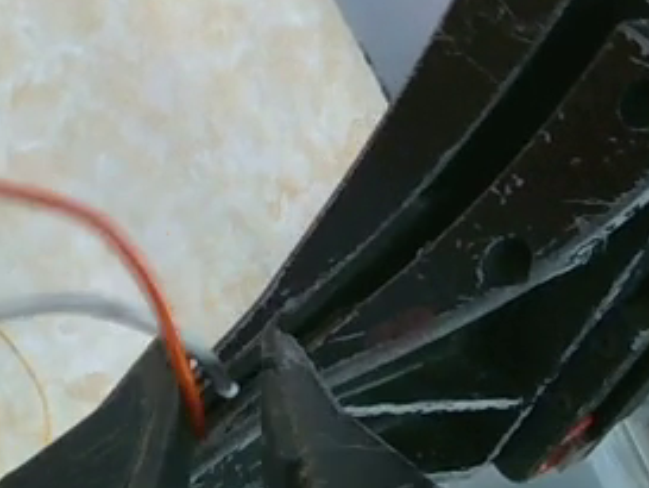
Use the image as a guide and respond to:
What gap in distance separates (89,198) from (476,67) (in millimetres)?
330

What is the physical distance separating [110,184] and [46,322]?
0.088 m

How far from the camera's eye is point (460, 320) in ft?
0.533

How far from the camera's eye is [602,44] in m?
0.166

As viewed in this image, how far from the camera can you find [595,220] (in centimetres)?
15.5

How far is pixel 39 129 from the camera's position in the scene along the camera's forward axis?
0.447m

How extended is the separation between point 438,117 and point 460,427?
67mm

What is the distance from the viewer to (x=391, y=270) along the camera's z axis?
0.565 feet

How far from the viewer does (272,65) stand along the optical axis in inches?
24.37

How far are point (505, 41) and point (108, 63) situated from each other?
0.370 m

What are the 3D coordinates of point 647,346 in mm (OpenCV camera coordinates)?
(62, 20, 188)

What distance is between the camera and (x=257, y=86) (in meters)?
0.600

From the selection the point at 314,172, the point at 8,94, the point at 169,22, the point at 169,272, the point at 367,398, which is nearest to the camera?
the point at 367,398

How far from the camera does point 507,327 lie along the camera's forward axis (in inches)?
7.41

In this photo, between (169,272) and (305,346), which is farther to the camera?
(169,272)

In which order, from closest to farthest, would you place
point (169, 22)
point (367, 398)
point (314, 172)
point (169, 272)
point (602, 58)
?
point (602, 58) < point (367, 398) < point (169, 272) < point (169, 22) < point (314, 172)

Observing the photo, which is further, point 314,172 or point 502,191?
point 314,172

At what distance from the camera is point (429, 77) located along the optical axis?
0.171 metres

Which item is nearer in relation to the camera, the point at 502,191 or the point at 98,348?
the point at 502,191

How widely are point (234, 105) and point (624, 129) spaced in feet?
1.449

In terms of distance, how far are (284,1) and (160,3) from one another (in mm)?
131

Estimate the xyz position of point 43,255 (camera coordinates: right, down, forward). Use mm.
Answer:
(-134, 6, 432)

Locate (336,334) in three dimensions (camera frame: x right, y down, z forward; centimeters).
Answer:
(0.2, 1.6, 16.5)
